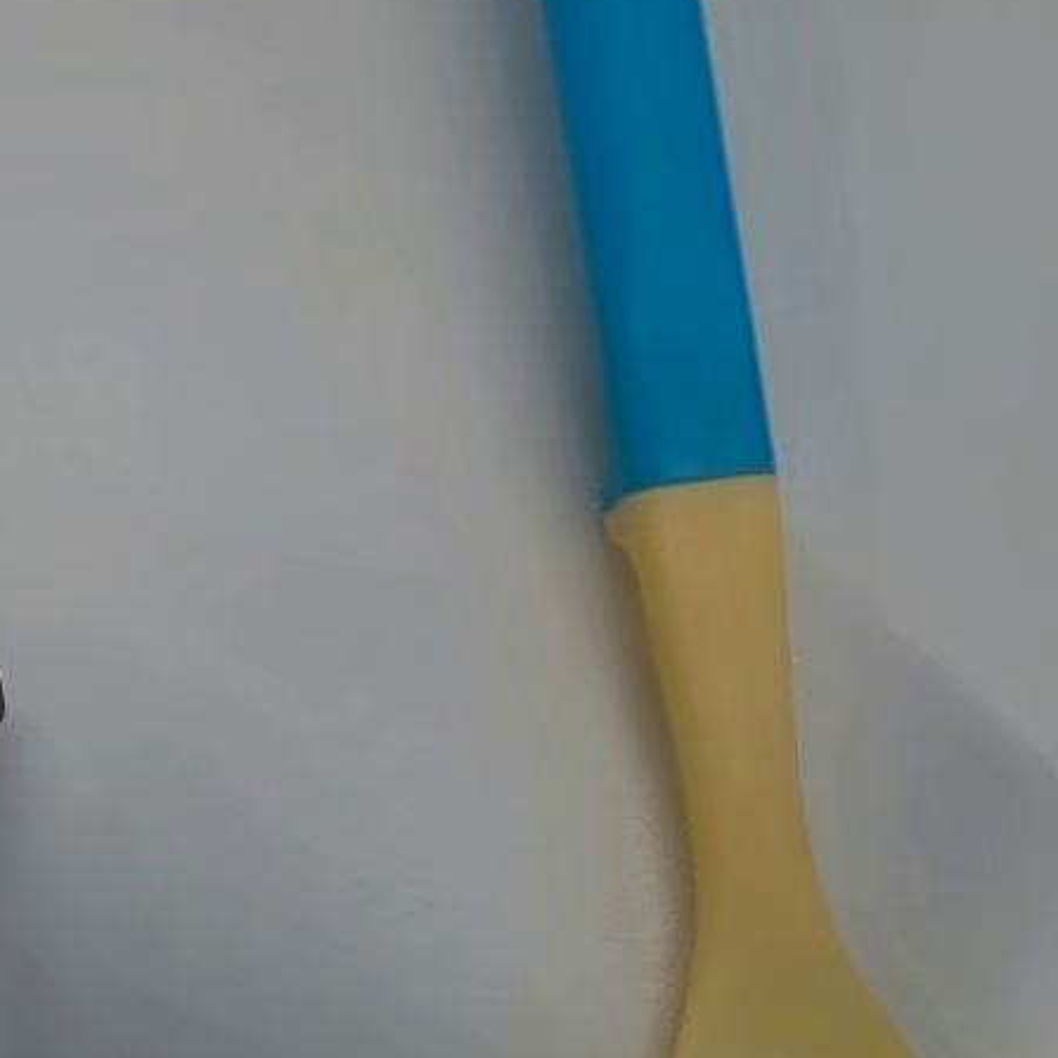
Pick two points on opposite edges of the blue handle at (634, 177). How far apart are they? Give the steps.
Physical size: about 1.5 cm
Opposite edges: (572, 186), (725, 166)
Apparent size = sqrt((725 - 572)^2 + (186 - 166)^2) = 154 px
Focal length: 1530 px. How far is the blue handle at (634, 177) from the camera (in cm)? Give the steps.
Depth = focal length * physical size / apparent size = 1530 * 1.5 / 154 = 14.9 cm
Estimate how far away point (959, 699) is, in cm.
16.2
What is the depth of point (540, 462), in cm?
16.0
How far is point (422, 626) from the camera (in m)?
0.155
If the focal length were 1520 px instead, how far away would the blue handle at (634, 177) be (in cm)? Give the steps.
Depth = focal length * physical size / apparent size = 1520 * 1.5 / 154 = 14.8 cm
